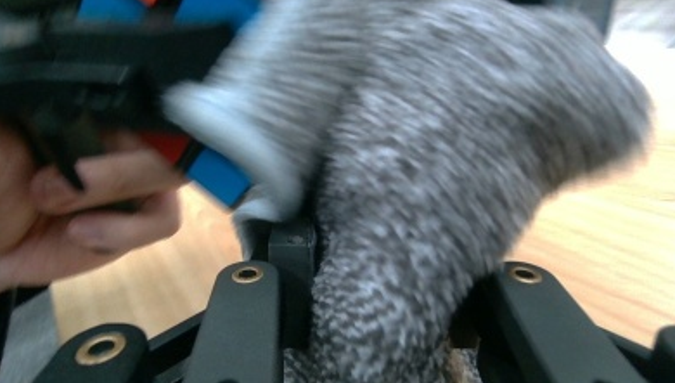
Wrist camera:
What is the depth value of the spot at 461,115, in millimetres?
72 mm

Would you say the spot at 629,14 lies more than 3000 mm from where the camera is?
no

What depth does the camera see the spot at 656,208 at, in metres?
0.233 m

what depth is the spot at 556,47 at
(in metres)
0.070 m

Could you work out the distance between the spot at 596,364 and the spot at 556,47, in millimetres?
54 mm

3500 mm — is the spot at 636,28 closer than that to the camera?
yes

